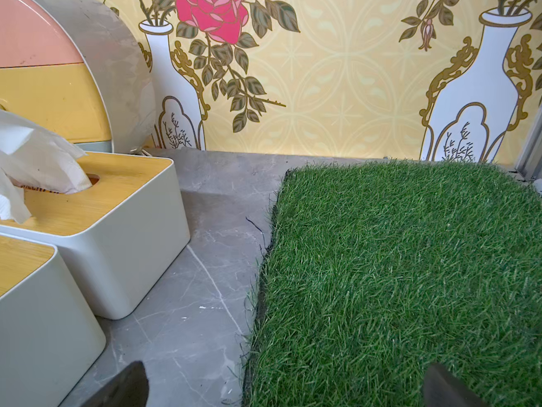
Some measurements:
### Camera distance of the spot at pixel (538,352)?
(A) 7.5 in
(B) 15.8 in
(A)

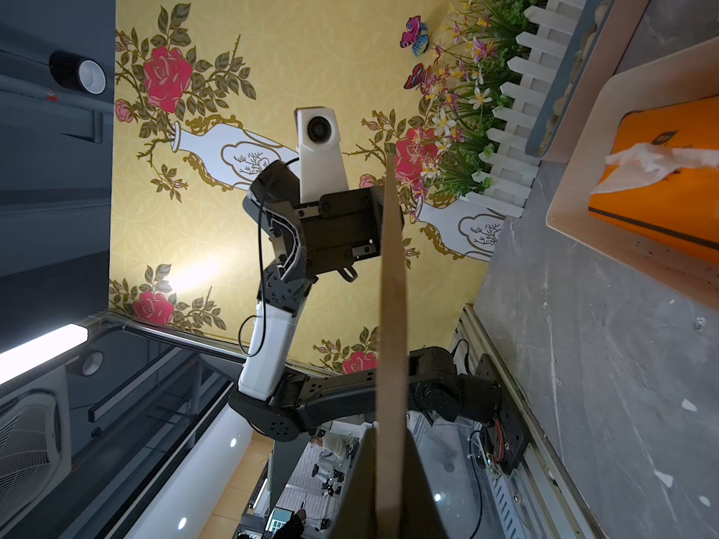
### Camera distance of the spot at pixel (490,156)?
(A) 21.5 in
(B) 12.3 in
(A)

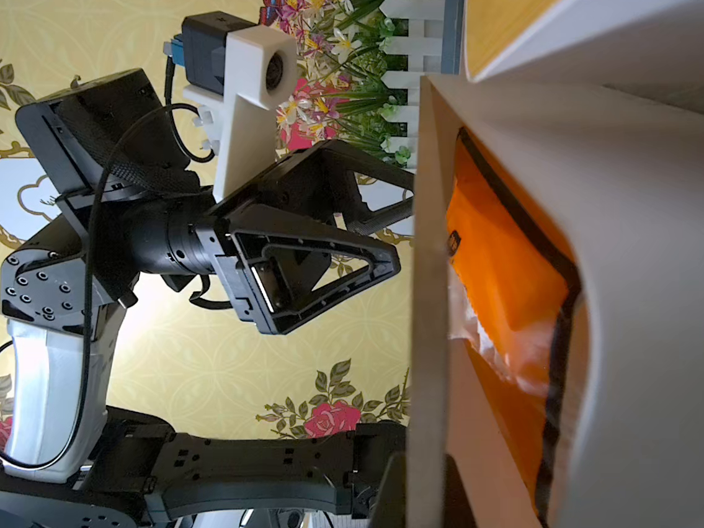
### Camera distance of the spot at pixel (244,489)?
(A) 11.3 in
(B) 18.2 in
(B)

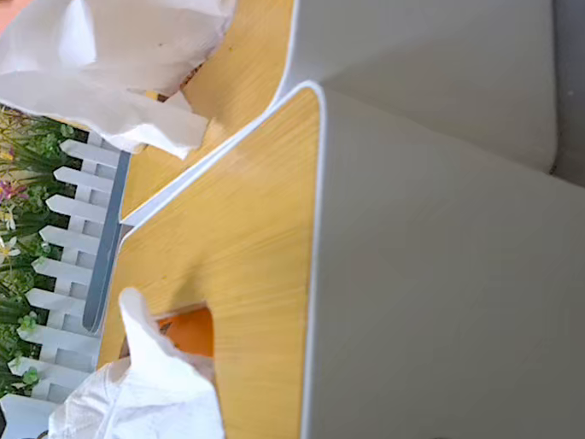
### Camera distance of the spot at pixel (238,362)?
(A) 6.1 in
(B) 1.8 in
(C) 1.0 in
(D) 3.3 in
(A)

